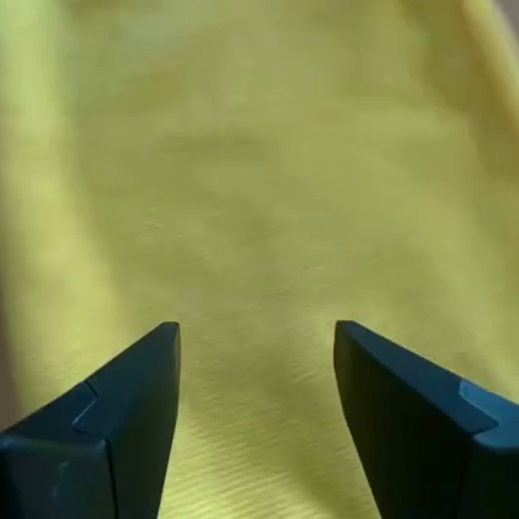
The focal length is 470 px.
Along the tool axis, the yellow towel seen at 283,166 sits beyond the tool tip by 3 inches.
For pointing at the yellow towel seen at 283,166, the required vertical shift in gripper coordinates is up.
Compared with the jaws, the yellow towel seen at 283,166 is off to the right.
